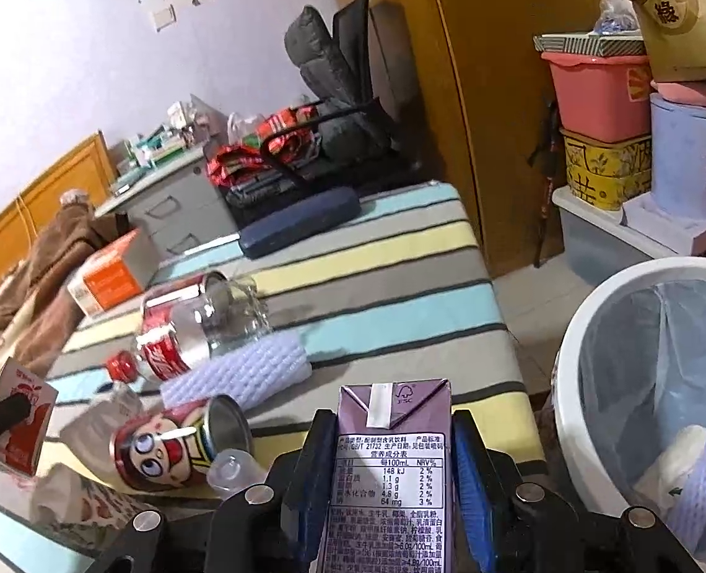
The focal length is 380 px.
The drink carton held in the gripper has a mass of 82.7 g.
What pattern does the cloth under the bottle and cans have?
Stripes

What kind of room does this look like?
A bedroom

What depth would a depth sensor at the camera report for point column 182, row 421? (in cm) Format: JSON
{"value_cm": 18.8}

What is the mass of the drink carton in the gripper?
82.7 g

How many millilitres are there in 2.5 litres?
2500 millilitres

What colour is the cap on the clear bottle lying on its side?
Red

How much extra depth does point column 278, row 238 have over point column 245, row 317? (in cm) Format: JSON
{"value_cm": 14.9}

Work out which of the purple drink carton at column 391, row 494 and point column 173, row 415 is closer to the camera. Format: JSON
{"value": "purple drink carton at column 391, row 494"}

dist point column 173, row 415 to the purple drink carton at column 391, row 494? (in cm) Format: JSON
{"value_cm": 15.7}

